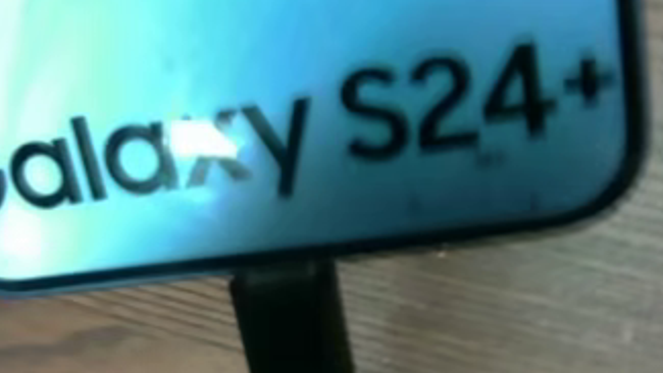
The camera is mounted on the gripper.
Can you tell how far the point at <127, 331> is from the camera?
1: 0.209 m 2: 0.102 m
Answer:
1
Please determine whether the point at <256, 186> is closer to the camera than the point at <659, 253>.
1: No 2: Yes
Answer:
2
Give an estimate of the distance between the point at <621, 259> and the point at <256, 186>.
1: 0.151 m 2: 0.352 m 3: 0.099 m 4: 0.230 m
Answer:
1
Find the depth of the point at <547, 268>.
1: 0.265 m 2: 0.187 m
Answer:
2
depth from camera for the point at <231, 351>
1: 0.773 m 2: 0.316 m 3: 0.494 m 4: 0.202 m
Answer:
4
